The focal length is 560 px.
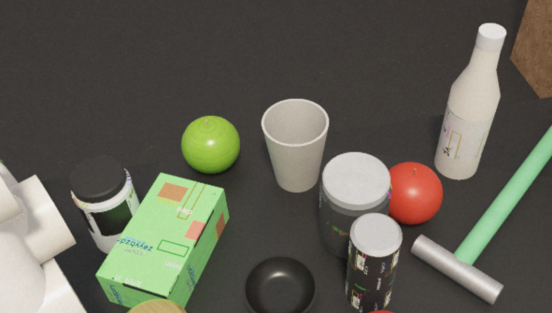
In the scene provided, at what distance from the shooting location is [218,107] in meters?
2.02

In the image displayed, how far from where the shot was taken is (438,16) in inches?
91.76

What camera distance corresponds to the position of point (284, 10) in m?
2.41

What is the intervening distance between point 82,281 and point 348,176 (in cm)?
35.5

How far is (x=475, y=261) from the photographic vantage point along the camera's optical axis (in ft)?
2.29

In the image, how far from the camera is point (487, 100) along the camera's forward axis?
67.7cm

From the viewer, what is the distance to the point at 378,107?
1.98 meters

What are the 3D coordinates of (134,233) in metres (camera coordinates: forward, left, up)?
(0.676, 0.167, -0.091)

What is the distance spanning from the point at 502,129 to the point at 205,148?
44.7 centimetres

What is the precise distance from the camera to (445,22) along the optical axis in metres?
2.30

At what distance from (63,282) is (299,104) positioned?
379 millimetres

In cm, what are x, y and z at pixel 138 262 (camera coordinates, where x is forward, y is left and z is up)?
(64.9, 15.6, -12.0)

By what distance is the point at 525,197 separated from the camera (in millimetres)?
758

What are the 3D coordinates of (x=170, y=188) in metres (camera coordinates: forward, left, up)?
(0.718, 0.134, -0.040)

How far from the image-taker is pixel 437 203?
0.70 meters
